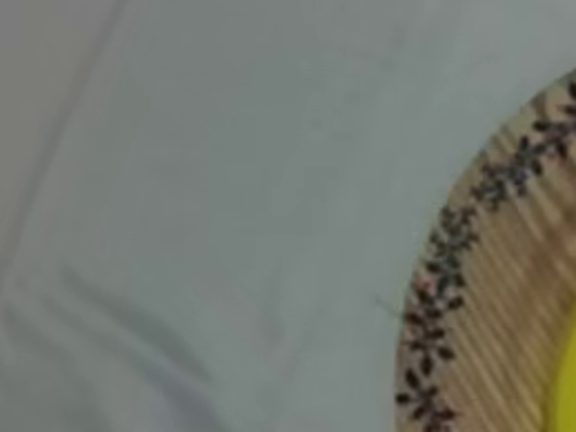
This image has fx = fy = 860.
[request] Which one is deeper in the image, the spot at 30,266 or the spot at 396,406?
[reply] The spot at 30,266.
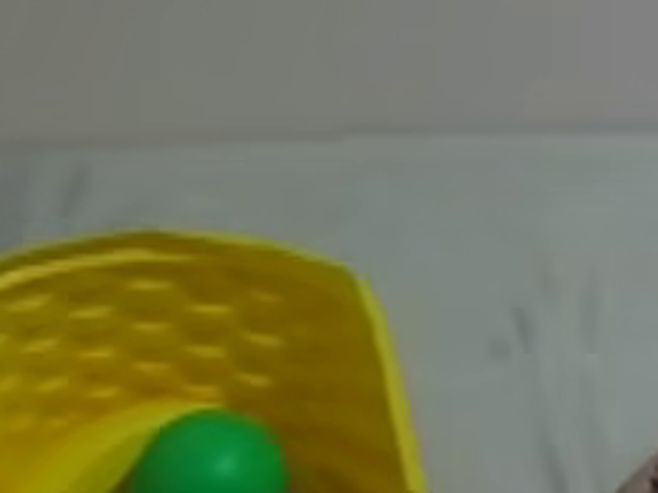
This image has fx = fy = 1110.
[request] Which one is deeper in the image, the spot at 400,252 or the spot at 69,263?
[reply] The spot at 400,252.
